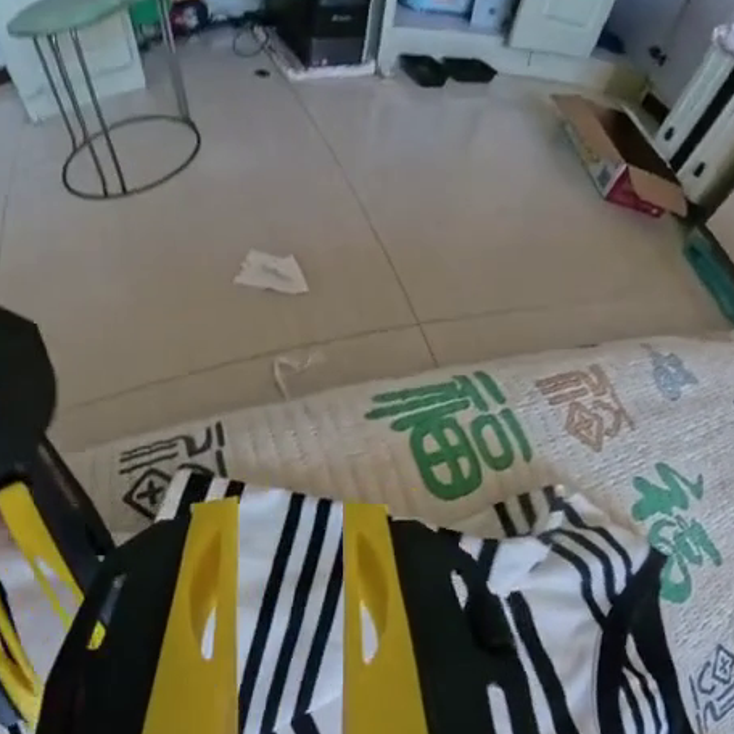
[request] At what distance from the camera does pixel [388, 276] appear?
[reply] 39.4 inches.
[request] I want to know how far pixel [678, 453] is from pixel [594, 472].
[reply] 4.2 inches.
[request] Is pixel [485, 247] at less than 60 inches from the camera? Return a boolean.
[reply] True
